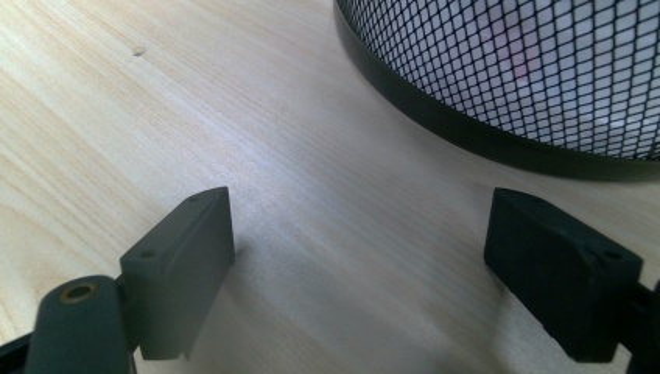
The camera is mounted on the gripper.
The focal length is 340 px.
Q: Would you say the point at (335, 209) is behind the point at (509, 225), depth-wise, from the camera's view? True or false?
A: True
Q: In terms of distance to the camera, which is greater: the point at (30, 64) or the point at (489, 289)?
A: point at (30, 64)
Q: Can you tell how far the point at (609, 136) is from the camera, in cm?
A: 12.0
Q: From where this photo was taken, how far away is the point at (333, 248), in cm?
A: 10.5
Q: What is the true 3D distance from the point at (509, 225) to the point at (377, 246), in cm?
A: 3.9
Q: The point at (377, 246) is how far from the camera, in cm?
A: 10.6
